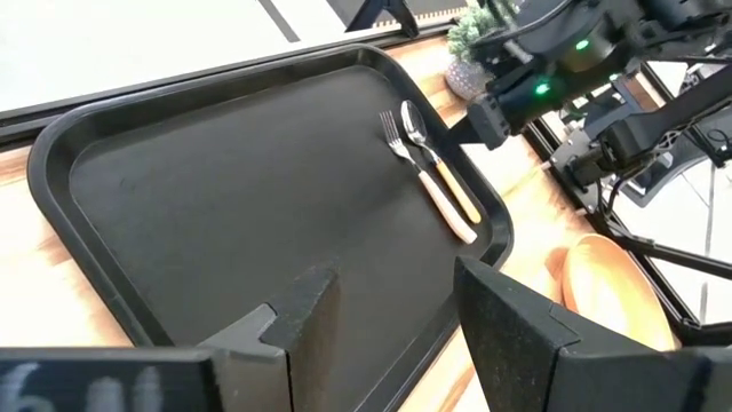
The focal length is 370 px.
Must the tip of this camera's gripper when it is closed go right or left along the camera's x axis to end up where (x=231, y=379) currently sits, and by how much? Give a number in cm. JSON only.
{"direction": "left", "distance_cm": 2.5}

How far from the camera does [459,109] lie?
0.627 metres

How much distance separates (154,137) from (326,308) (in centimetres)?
32.5

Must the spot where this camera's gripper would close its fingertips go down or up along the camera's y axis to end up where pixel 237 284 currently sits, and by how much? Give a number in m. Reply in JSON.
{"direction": "down", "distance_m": 0.046}

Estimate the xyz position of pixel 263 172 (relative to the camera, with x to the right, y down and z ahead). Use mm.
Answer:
(-108, -38, 380)

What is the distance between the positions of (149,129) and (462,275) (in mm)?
338

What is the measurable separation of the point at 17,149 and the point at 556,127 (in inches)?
32.51

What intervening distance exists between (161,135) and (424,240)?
11.98 inches

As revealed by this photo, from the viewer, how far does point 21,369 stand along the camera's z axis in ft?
0.117

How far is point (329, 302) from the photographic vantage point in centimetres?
8.6

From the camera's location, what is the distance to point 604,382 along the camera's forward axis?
0.049 metres

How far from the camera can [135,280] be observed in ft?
0.927

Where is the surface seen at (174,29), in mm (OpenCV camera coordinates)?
(-758, -702, 1433)

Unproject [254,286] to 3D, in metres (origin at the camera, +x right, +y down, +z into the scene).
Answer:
(-0.101, 0.069, 0.327)

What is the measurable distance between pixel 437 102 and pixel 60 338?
542 millimetres

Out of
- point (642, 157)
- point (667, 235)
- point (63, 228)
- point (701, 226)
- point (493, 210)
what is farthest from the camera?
point (701, 226)

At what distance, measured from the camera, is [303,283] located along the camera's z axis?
86 millimetres

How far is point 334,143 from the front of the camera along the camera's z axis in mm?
446

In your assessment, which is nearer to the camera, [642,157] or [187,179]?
[187,179]

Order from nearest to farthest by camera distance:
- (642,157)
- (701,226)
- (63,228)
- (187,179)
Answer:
(63,228) < (187,179) < (642,157) < (701,226)

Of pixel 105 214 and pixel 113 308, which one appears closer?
pixel 113 308

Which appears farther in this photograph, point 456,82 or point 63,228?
point 456,82

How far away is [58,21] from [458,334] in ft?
5.165

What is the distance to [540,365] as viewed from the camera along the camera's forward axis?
2.51 inches

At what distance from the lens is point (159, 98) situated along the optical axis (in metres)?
0.334

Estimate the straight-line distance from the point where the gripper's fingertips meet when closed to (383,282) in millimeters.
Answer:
296

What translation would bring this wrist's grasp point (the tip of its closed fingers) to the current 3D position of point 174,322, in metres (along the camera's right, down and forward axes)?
(-0.160, 0.068, 0.174)
